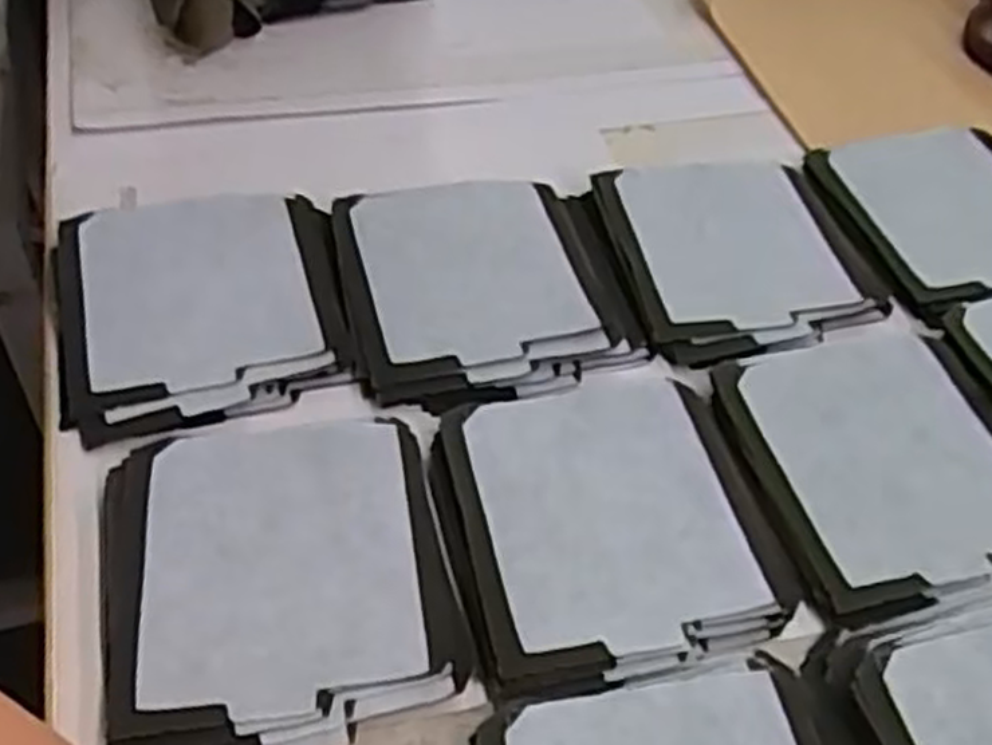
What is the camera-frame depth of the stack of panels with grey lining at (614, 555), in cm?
45.7
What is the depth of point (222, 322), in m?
0.52
